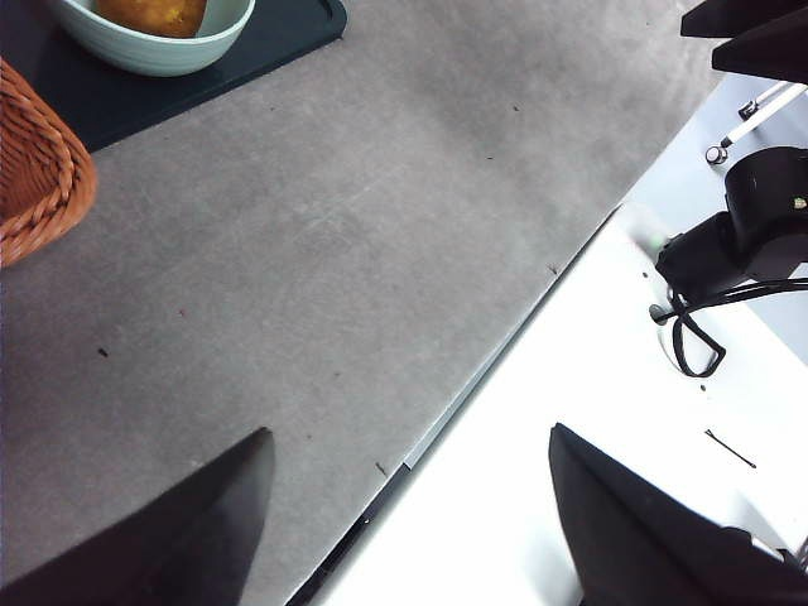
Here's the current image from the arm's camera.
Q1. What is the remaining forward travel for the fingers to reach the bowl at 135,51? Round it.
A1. 0.24 m.

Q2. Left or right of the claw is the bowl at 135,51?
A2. Left.

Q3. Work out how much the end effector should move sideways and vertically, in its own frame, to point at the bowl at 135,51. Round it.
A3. Left by 0.15 m, up by 0.09 m.

